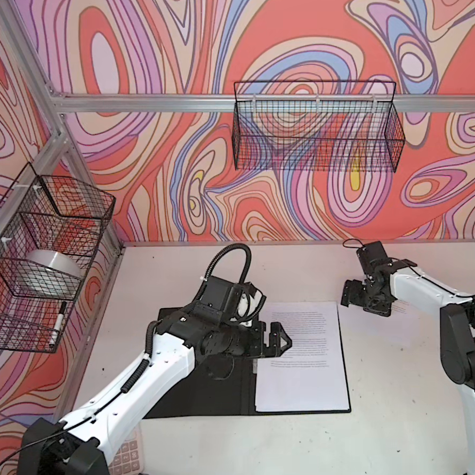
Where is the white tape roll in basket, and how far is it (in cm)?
(56, 260), 73.9 cm
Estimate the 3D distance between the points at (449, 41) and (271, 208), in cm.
60.2
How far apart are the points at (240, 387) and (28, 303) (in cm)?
47.3
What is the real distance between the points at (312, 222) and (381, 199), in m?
0.220
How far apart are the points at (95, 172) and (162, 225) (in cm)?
24.0
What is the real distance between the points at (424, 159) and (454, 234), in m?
0.340
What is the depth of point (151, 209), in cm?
117.7
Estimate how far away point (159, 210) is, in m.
1.178
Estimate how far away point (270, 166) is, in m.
1.087
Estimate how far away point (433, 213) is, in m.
1.210
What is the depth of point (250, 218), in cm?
120.7
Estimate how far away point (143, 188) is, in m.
1.118
